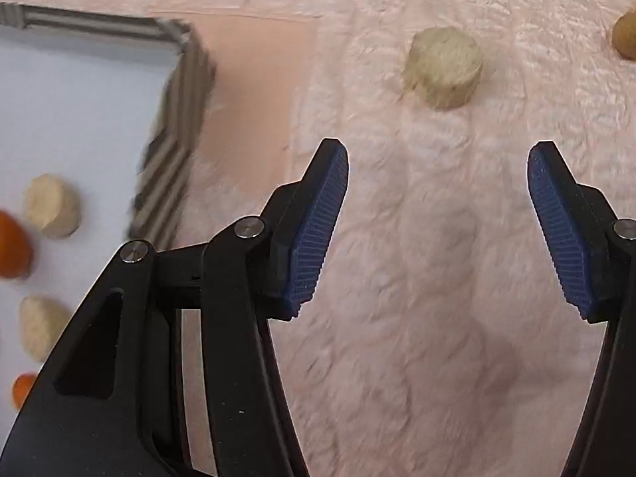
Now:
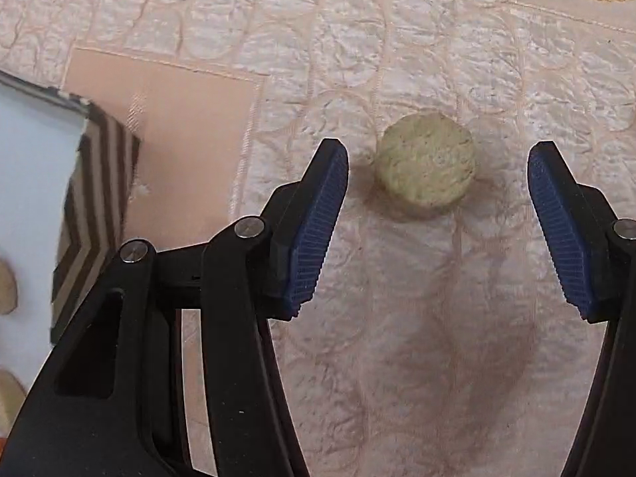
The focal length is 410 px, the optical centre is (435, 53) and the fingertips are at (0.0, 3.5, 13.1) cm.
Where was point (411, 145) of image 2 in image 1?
[433, 47]
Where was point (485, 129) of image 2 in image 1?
[486, 48]
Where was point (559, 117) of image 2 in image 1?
[543, 40]
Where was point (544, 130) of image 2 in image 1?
[532, 49]
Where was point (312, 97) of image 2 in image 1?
[355, 29]
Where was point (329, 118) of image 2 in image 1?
[369, 43]
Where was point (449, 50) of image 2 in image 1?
out of view
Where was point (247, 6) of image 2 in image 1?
out of view
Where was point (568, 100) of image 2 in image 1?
[549, 29]
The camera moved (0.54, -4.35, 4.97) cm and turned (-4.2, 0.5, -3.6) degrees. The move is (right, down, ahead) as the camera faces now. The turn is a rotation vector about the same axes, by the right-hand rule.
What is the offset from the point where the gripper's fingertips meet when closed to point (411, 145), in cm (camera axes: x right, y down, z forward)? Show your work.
Match in image 1: (433, 47)
Lens distortion: small
Corrected for the turn = (433, 47) rotated by (4.2, -0.5, 3.6) degrees = (431, 17)
Parallax in y = 17 - 145 = -128 px
Pixels from centre = 17 - 53 = -36 px
Depth = (focal length * move down - pixels from centre * move ahead) / parallax = (410 * (-4.35) - (-36) * 4.97) / (-128) = (-1783.5 - (-178.92)) / (-128) = -1604.58 / (-128) = 12.5 cm
Right of the camera = (x - centre x) * depth / focal length = (411 - 435) * 12.5 / 410 = -0.7 cm
Down from the camera = (y - centre y) * depth / focal length = (145 - 53) * 12.5 / 410 = 2.8 cm
From the fingertips = (right, down, depth) - fingertips = (-0.7, 2.8, 12.5) - (0.0, 3.5, 13.1) = (-0.7, -0.7, -0.6) cm
If I closed now, would that point be between the fingertips? yes
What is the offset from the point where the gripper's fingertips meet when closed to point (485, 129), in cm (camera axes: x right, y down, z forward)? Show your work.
Match in image 1: (486, 48)
Lens distortion: small
Corrected for the turn = (486, 48) rotated by (4.2, -0.5, 3.6) degrees = (484, 21)
Parallax in y = 21 - 129 = -108 px
Pixels from centre = 21 - 53 = -32 px
Depth = (focal length * move down - pixels from centre * move ahead) / parallax = (410 * (-4.35) - (-32) * 4.97) / (-108) = (-1783.5 - (-159.04)) / (-108) = -1624.46 / (-108) = 15.0 cm
Right of the camera = (x - centre x) * depth / focal length = (485 - 435) * 15.0 / 410 = 1.8 cm
Down from the camera = (y - centre y) * depth / focal length = (129 - 53) * 15.0 / 410 = 2.8 cm
From the fingertips = (right, down, depth) - fingertips = (1.8, 2.8, 15.0) - (0.0, 3.5, 13.1) = (1.8, -0.7, 1.9) cm
If I closed now, would that point be between the fingertips? no
